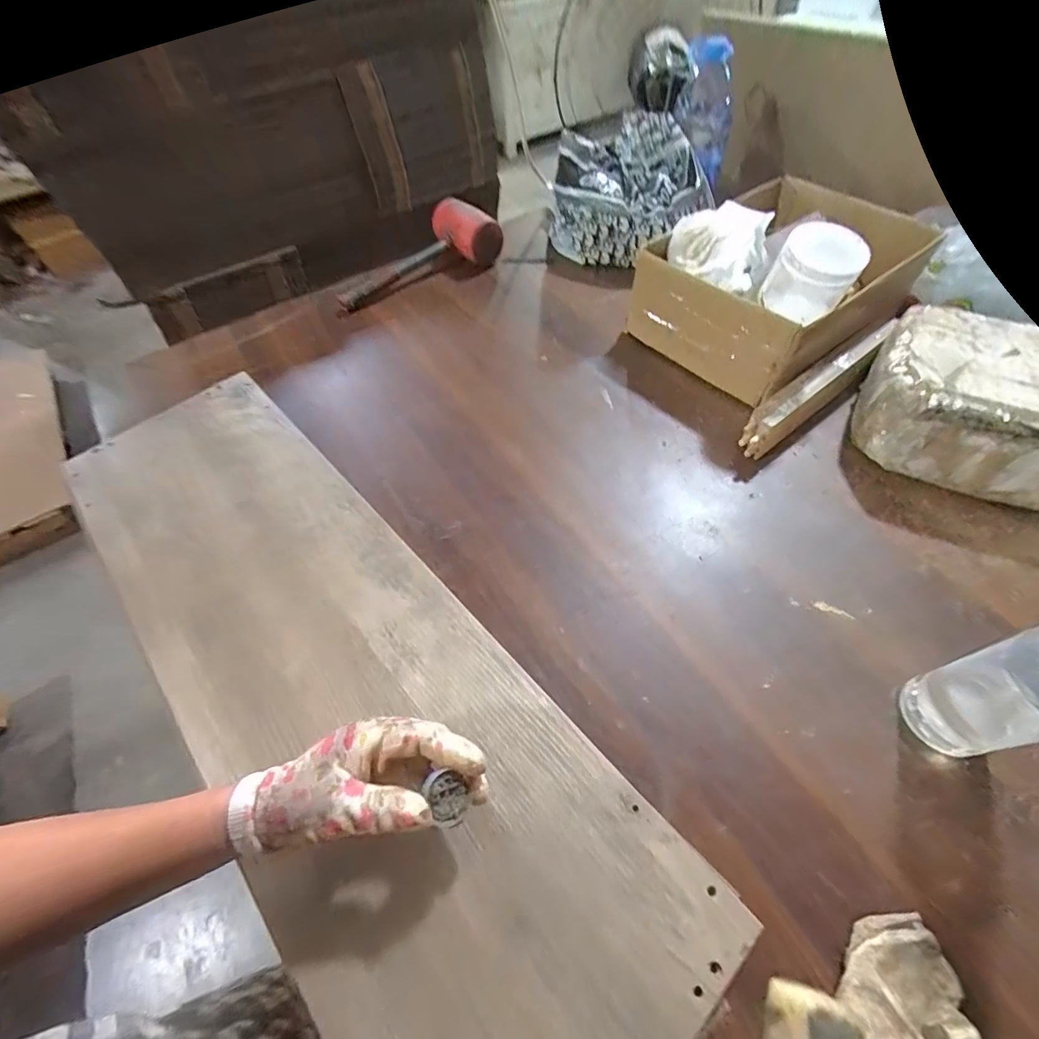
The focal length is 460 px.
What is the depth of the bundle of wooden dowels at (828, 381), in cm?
58.3
